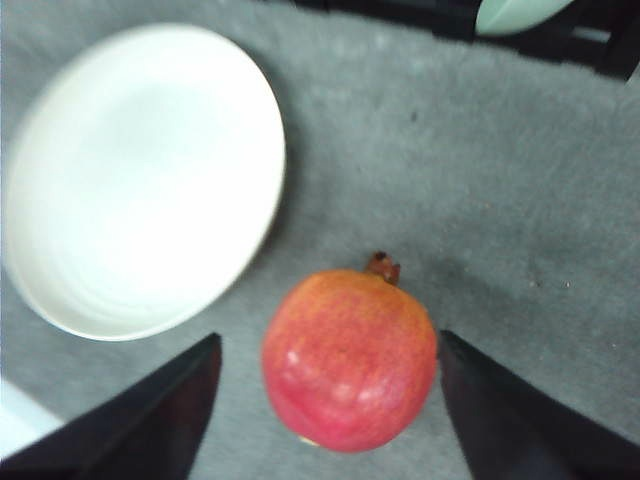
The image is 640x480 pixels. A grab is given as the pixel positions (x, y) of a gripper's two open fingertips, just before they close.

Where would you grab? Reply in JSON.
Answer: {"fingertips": [[332, 254], [371, 466]]}

